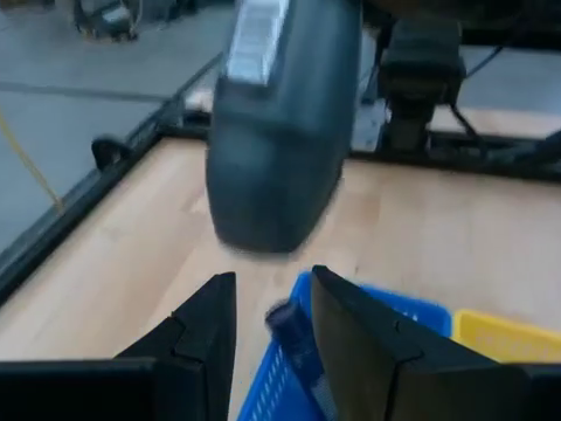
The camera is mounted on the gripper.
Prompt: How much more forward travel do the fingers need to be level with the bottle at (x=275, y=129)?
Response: roughly 0.009 m

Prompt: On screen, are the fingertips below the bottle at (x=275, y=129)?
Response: yes

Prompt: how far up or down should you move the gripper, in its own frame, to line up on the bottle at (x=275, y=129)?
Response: up: 0.042 m

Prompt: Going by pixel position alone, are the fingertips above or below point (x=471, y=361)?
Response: above

